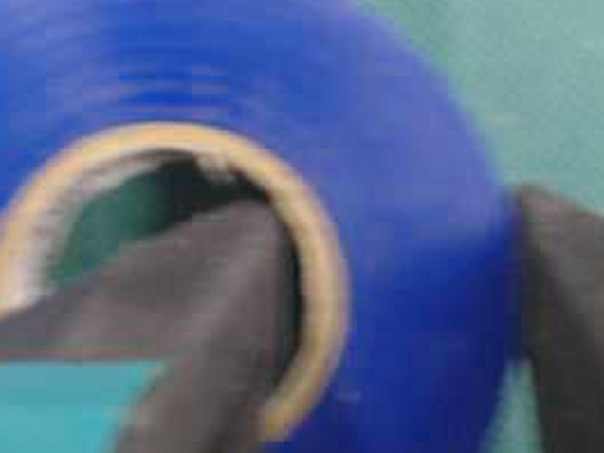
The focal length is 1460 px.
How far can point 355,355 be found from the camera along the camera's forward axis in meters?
0.142

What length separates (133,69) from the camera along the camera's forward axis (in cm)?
14.4

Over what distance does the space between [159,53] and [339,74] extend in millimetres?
18

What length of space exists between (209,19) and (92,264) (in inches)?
1.06

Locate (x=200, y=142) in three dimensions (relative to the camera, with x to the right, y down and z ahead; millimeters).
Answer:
(-10, -8, 144)

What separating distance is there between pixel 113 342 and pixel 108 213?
4.7 centimetres

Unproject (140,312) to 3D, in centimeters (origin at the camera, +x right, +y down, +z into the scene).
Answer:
(-1.3, 0.7, 12.0)

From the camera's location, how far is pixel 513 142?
0.165 m

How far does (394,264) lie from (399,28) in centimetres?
3.4

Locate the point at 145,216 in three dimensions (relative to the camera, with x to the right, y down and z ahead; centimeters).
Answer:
(-1.7, -0.1, 15.9)

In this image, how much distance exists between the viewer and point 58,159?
0.455 feet

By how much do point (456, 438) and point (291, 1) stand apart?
0.153 ft

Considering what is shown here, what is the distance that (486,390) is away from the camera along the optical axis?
14.6 centimetres

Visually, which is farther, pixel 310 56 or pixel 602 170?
pixel 602 170

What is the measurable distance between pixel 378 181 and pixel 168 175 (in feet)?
0.087

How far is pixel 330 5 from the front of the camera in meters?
0.144

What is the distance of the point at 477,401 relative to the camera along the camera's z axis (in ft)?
0.480

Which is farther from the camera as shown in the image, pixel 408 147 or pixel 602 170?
pixel 602 170

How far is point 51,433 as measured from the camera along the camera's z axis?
0.100m

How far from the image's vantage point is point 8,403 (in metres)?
0.106
